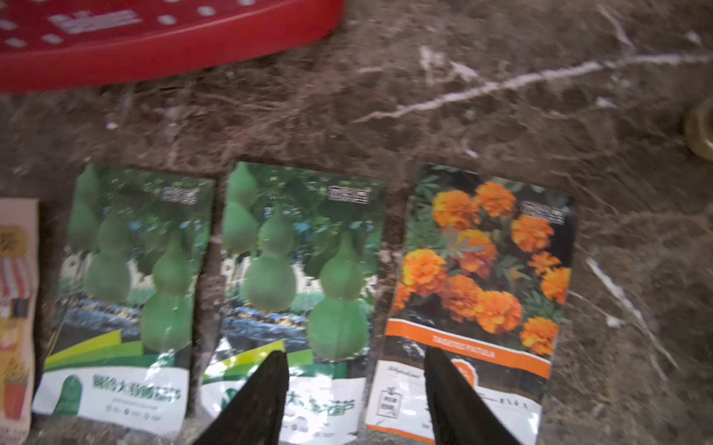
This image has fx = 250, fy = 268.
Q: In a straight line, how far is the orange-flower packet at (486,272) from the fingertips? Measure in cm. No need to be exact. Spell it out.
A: Twelve centimetres.
